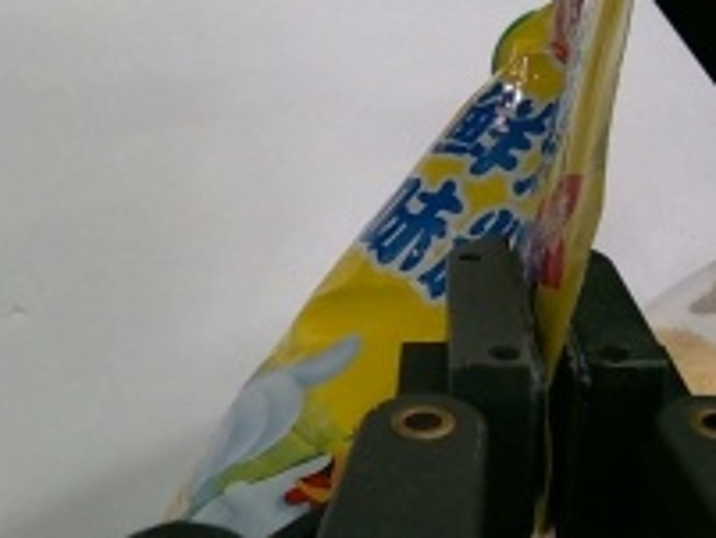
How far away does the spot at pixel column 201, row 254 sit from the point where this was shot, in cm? 24.2 centimetres
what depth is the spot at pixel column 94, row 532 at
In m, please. 0.186 metres
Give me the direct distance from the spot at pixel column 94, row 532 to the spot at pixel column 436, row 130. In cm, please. 21.7 centimetres
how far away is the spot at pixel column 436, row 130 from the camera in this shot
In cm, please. 33.8 centimetres
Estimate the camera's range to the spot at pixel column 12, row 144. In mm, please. 229 millimetres
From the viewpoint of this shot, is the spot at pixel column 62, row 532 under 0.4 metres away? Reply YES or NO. YES
